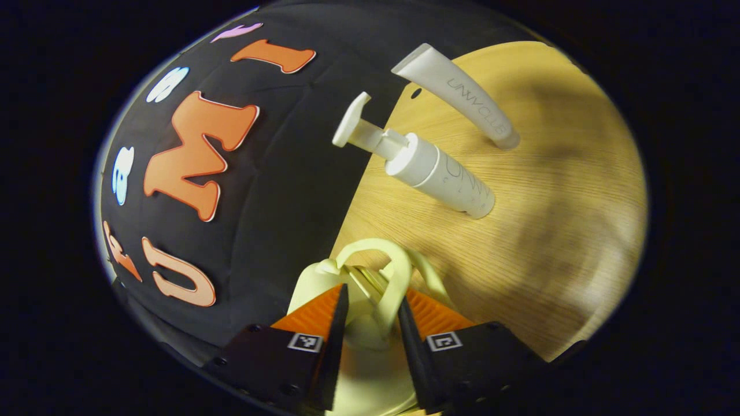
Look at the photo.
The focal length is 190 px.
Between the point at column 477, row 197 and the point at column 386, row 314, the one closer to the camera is the point at column 386, row 314.
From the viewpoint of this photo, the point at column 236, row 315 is 46.9 cm away.
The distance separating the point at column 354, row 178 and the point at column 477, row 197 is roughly 46.6 cm.
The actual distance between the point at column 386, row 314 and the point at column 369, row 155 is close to 58.2 cm.
